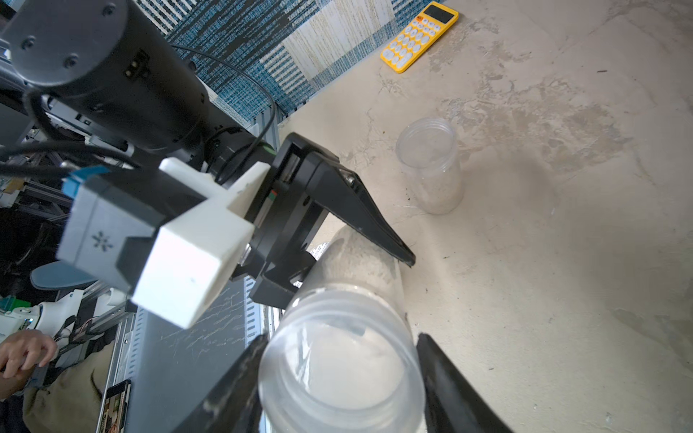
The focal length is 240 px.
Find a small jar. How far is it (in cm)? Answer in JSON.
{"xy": [427, 151], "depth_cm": 26.3}
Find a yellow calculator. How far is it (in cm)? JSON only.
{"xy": [436, 17], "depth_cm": 47.6}
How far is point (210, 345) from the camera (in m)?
0.478
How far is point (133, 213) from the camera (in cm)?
7.2
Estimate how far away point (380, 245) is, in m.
0.151
